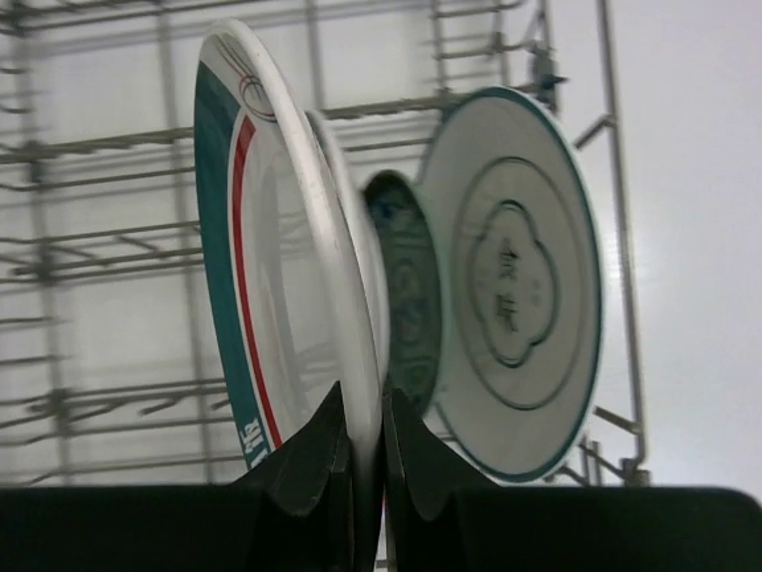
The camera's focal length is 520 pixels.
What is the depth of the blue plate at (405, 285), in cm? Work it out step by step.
Real size ≈ 12.5 cm
Edge pixels: (392, 170), (427, 409)
Apparent size = √((427 - 392)² + (409 - 170)²) = 242 px
Depth = focal length · real size / apparent size = 520 · 12.5 / 242 = 26.9 cm
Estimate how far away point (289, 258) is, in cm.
21.7
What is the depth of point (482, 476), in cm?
8.1
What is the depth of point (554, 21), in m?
0.399
